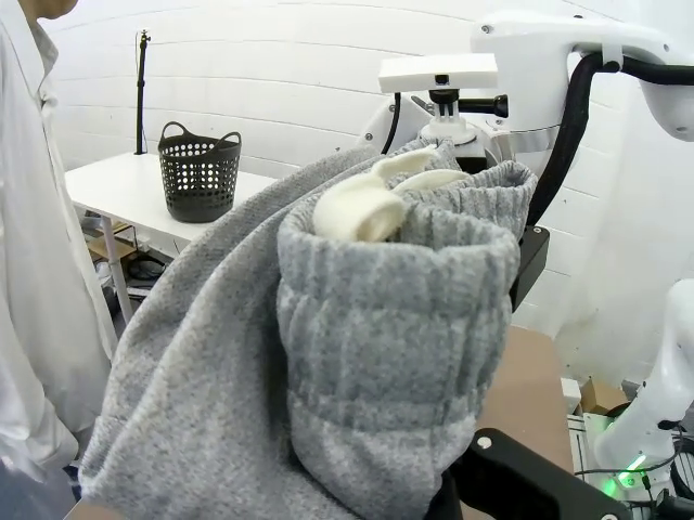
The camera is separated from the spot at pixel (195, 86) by 1.78 m.
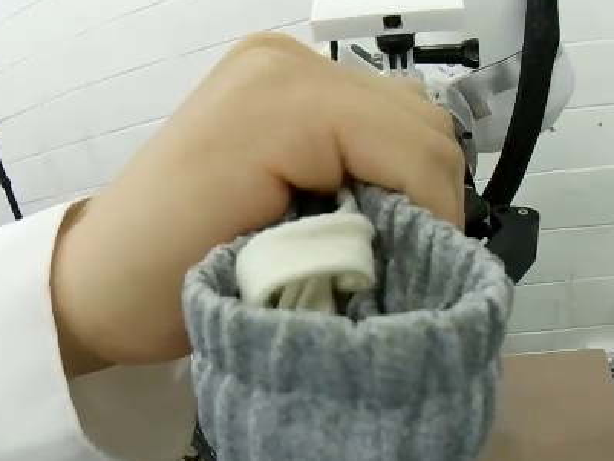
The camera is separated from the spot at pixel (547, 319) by 1.84 m.
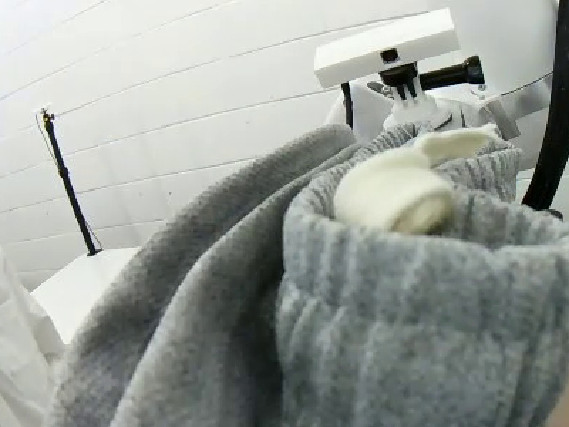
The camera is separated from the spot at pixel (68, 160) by 2.26 m.
